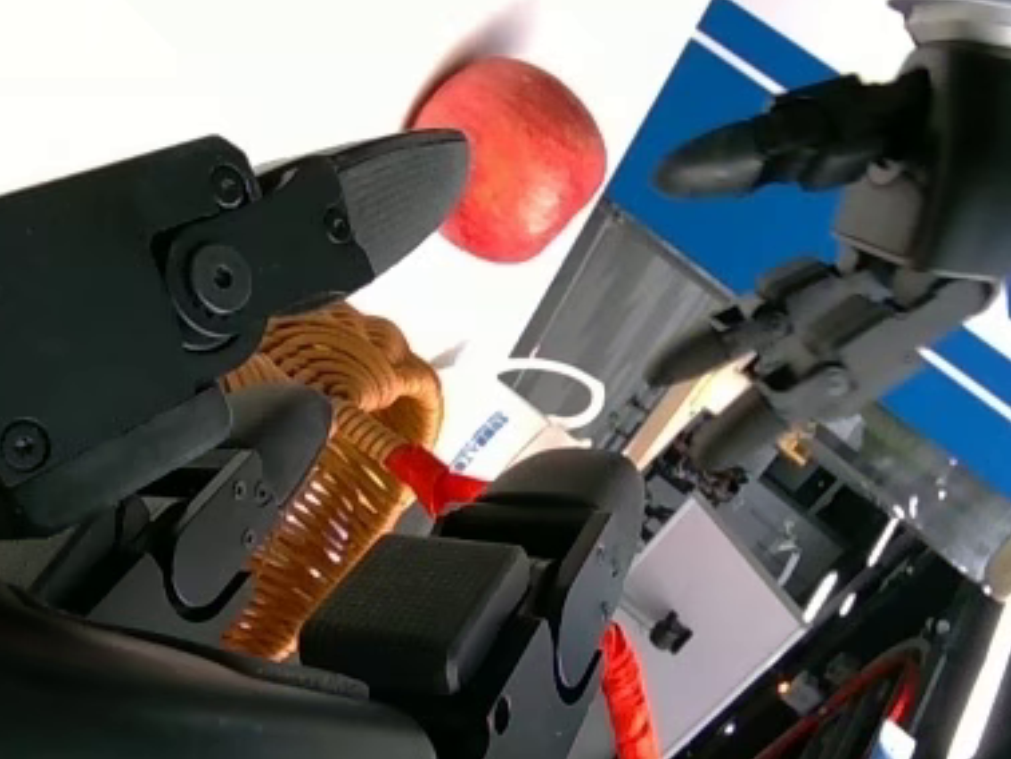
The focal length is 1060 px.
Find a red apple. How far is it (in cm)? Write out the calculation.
Location: (536, 145)
Edge pixels: (435, 90), (568, 223)
Apparent size = sqrt((568 - 435)^2 + (223 - 90)^2) = 188 px
Actual size: about 7.5 cm
Distance = focal length * actual size / apparent size = 1060 * 7.5 / 188 = 42.3 cm
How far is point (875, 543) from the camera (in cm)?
548.6
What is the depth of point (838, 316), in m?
0.368
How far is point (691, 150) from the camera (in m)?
0.357
